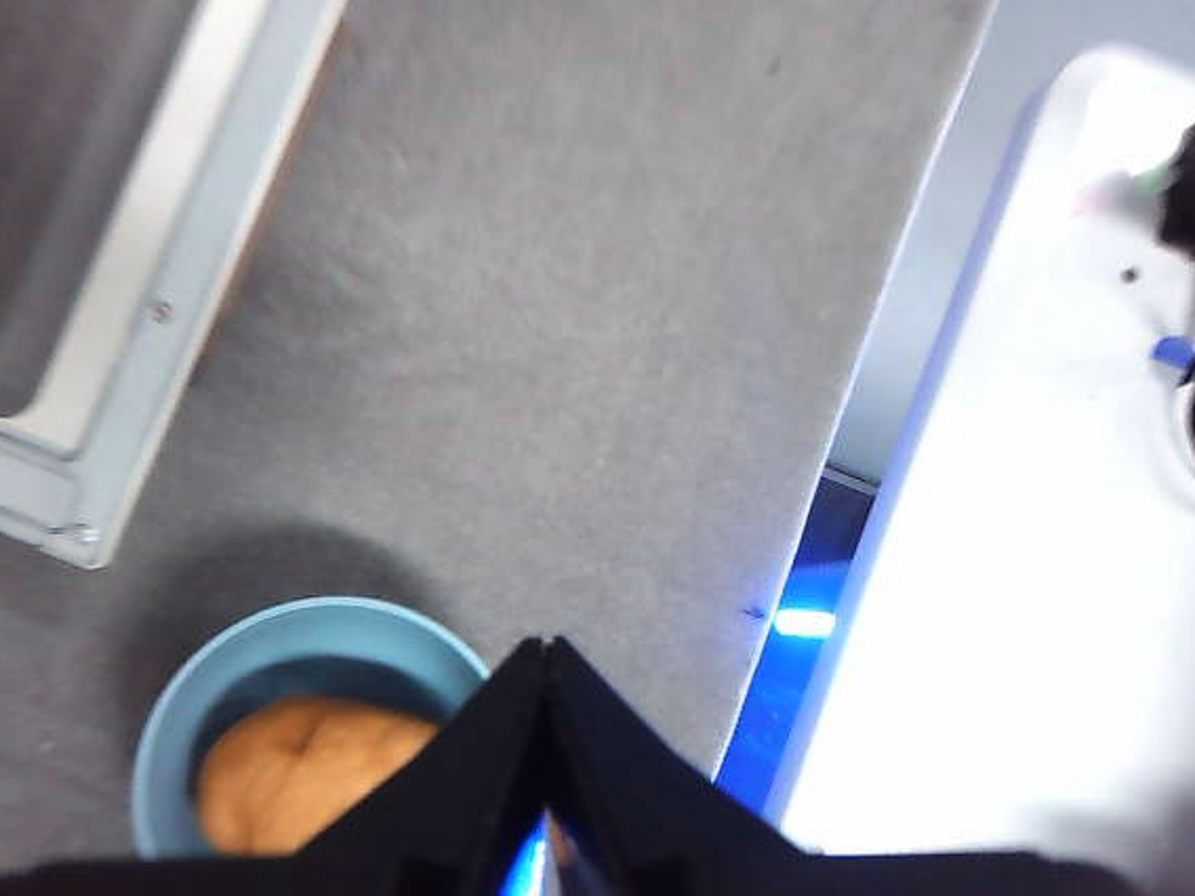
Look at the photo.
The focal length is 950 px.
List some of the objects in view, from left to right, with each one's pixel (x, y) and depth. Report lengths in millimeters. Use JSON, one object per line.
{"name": "orange bread roll", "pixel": [291, 768], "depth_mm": 296}
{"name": "blue bowl", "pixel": [388, 655], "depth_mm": 330}

